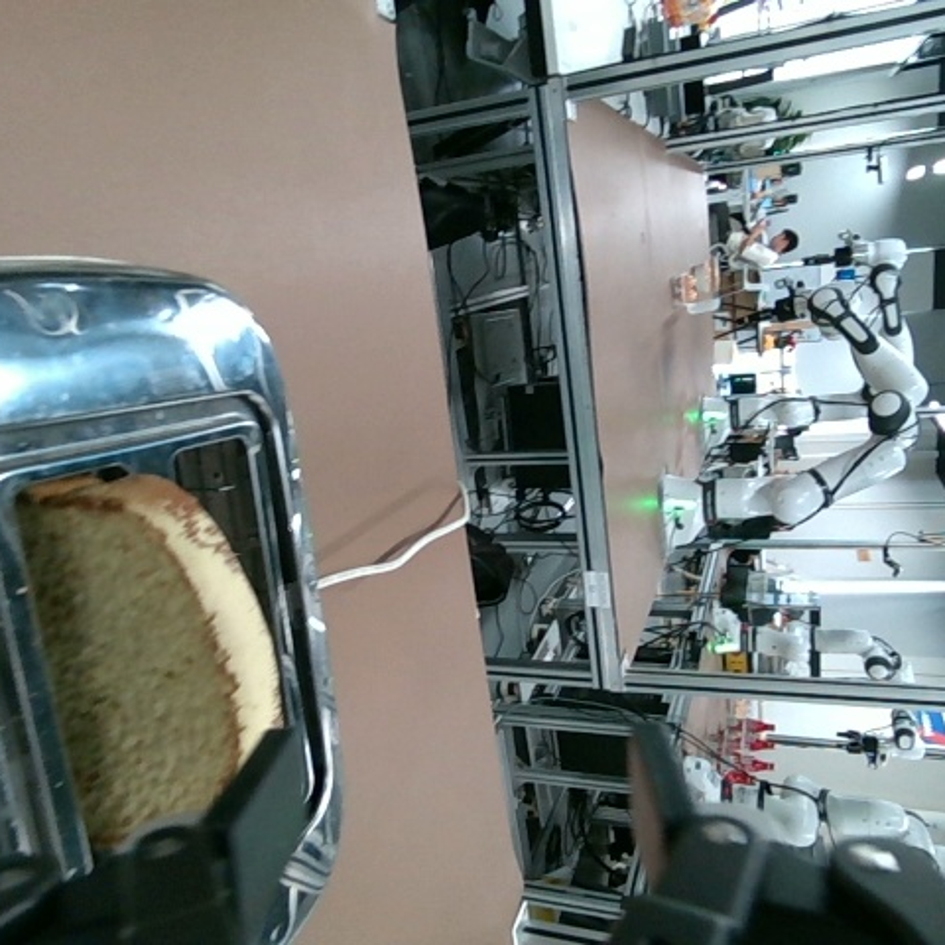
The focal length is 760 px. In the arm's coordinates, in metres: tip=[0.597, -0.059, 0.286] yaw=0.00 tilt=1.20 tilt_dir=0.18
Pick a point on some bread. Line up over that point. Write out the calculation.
Bread: at (142, 660)
Where the gripper would land: (153, 715)
Gap right in the picture ~ -0.002 m
Gap up in the picture ~ 0.014 m
Picture right, in the arm's axes = (cos(yaw), sin(yaw)) = (cos(0.00), sin(0.00)) = (1.000, 0.000)
Picture up, in the arm's axes = (-sin(yaw), cos(yaw)) = (0.000, 1.000)
Move = gap right * picture right + gap up * picture up = -0.002 * (1.000, 0.000) + 0.014 * (0.000, 1.000) = (-0.002, 0.014) m
Target = tip + move = (0.597, -0.059) + (-0.002, 0.014) = (0.595, -0.045) m
Length of the move = sqrt((-0.002)**2 + 0.014**2) = 0.014 m
Lined up already (within 0.02 m)? 0.014 < 0.02, so yes
